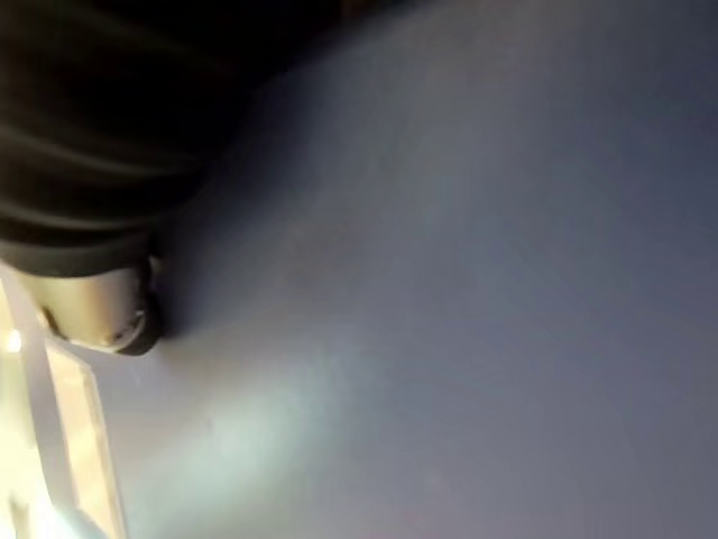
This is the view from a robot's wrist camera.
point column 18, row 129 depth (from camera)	101 mm.
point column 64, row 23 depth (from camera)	96 mm.
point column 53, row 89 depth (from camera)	95 mm.
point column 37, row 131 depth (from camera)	100 mm.
